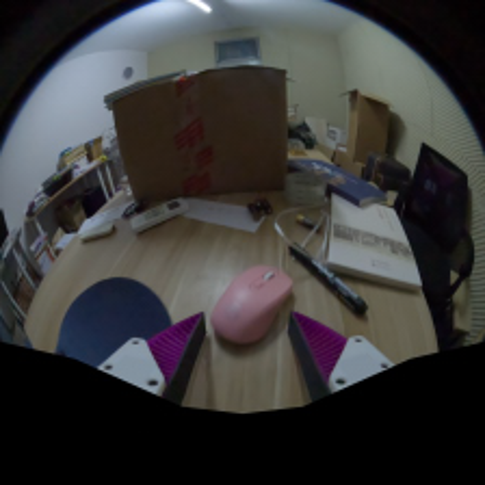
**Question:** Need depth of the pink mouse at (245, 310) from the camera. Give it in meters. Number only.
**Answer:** 0.176

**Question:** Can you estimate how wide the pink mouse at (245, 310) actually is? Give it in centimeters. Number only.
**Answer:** 5.7

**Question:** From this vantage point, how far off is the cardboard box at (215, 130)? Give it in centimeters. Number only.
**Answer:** 35.8

